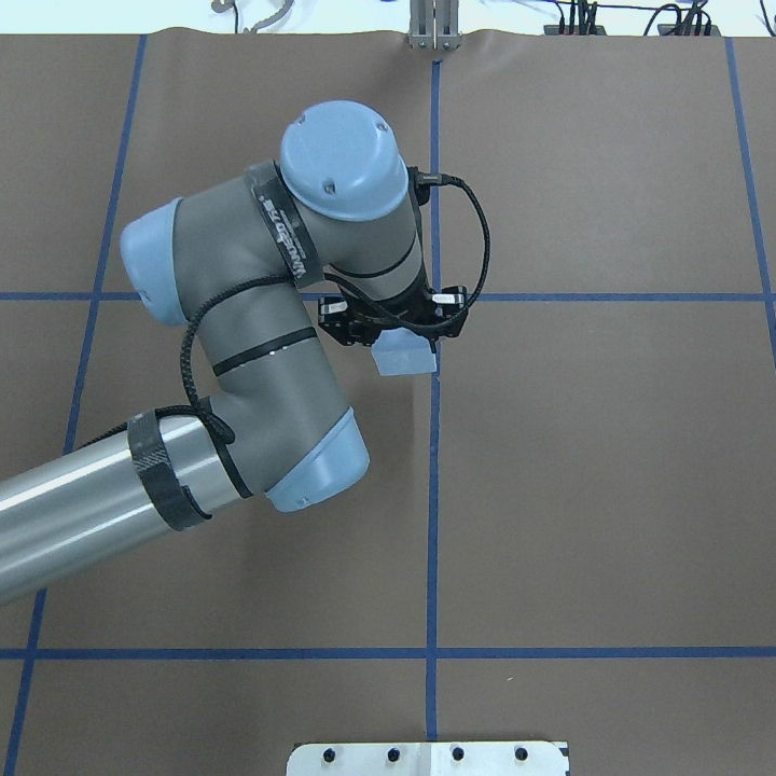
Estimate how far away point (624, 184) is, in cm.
96.2
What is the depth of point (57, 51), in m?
1.026
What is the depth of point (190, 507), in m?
0.493
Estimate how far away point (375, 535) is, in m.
0.797
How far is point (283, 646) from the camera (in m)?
0.760
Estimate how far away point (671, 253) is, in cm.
92.7
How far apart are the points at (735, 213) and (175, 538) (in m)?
0.762
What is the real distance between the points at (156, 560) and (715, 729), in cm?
58.8
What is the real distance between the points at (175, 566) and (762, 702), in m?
0.609
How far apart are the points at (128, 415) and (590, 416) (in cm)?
51.7
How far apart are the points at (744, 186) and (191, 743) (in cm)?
89.4
